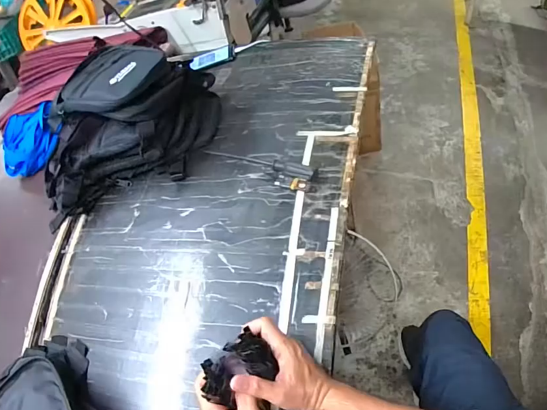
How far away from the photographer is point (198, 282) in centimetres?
67.1

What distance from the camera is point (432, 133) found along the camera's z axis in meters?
1.741

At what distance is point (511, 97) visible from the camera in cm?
177.3

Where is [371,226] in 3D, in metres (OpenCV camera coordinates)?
(0.385, 0.082, 1.540)

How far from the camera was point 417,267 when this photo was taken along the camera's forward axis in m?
1.377

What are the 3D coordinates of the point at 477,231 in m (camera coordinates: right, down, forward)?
(0.769, 0.086, 1.380)

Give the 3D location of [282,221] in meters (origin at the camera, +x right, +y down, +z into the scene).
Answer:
(0.015, 0.028, 0.689)

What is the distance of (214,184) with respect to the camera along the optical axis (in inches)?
30.62

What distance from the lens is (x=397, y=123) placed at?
5.936 feet

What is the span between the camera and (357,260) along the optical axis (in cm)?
140.5

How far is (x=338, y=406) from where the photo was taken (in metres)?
0.439

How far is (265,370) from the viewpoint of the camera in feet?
1.526
